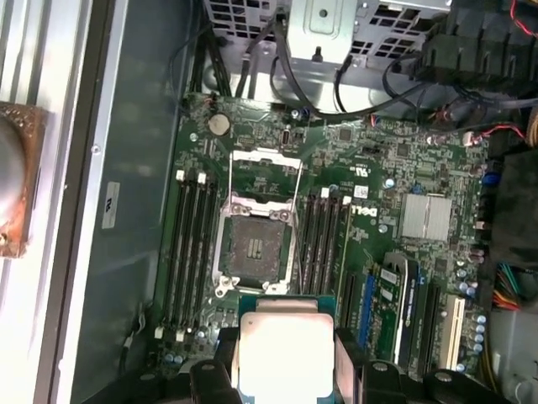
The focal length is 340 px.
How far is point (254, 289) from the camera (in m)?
0.324
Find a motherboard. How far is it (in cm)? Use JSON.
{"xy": [287, 204], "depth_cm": 31.2}
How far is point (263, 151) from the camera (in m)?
0.275
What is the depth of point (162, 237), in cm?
32.3
